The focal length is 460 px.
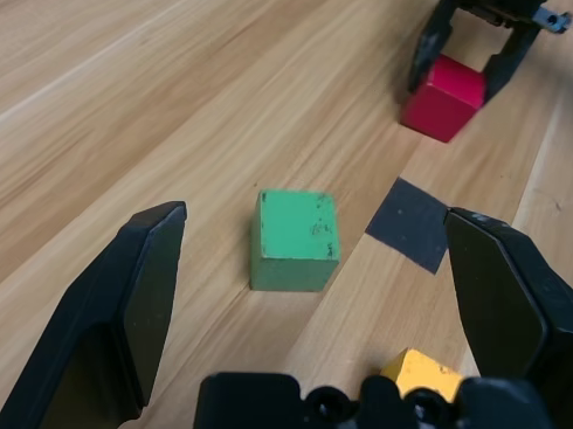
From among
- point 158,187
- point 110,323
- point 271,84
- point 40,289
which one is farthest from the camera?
point 271,84

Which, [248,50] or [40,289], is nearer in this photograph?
[40,289]

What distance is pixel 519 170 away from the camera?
338 mm

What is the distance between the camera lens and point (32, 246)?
245 mm

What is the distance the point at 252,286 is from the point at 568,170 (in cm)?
26.1

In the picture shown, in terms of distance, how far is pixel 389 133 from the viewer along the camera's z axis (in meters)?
0.34

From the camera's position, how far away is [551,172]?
0.34 meters

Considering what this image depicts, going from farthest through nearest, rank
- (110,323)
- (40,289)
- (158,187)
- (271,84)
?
(271,84)
(158,187)
(40,289)
(110,323)

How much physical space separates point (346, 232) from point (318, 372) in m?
0.09

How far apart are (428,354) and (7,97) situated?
0.30m

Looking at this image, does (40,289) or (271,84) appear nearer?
(40,289)

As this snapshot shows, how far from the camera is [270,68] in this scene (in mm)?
352

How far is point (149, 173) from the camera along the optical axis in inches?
11.09

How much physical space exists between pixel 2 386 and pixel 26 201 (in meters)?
0.10

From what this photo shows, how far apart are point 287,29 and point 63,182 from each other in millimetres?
218

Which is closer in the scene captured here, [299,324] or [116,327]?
[116,327]

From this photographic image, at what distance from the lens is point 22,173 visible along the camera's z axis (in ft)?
0.88

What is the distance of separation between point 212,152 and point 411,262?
0.467 feet

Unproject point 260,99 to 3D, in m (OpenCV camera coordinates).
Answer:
(-0.019, -0.083, 0.332)

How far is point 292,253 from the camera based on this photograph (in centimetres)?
22.4

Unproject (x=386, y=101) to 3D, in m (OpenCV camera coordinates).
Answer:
(0.077, -0.087, 0.354)

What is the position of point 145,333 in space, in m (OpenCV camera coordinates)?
(-0.027, 0.023, 0.088)

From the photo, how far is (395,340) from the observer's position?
251 mm
